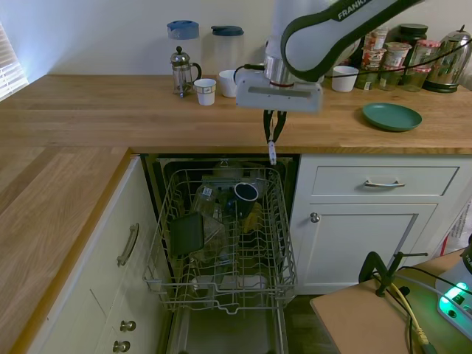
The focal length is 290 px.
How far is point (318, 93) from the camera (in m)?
0.66
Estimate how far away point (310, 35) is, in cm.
45.5
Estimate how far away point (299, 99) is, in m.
0.67
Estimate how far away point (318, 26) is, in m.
0.45
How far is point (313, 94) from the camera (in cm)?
66.3
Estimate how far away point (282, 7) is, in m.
0.54
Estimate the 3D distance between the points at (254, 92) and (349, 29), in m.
0.27
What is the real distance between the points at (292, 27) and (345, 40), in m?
0.09
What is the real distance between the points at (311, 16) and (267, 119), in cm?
28.7
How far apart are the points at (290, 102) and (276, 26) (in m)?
0.17
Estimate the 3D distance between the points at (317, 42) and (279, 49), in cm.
14.5
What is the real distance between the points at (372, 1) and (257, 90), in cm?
30.1
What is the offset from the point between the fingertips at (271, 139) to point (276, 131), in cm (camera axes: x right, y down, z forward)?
1.2, -1.7, -2.9
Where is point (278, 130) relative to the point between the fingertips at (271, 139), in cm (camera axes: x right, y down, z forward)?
1.5, -1.9, -3.0
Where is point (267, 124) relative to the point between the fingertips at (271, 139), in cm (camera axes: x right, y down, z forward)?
-1.4, -3.3, -4.1
